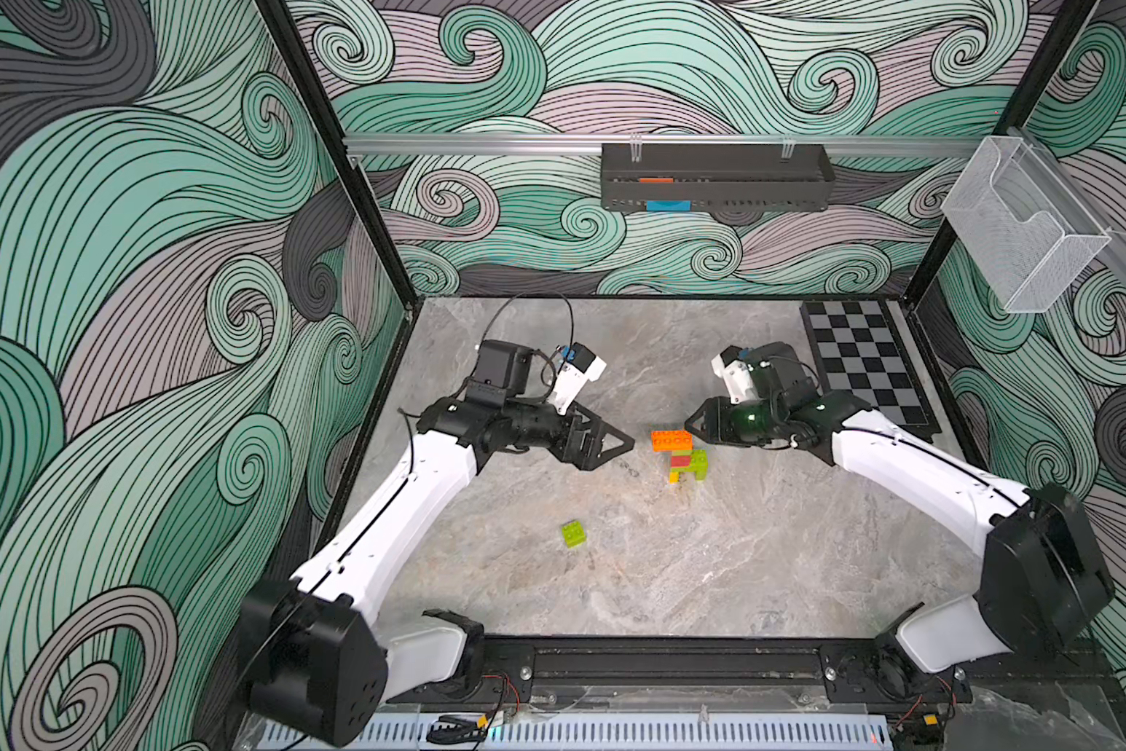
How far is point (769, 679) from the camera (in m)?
0.757
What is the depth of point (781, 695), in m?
0.731
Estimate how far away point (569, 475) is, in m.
0.956
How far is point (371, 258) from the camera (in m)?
1.116
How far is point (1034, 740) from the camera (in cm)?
70.1
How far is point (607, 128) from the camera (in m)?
0.970
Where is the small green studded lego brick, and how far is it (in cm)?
(573, 535), 87.1 cm
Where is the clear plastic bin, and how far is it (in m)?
(1019, 223), 0.806 m
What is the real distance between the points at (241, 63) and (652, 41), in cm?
60.3
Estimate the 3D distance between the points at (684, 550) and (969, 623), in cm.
42.6
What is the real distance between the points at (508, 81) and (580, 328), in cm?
50.8
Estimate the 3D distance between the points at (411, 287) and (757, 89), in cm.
86.7
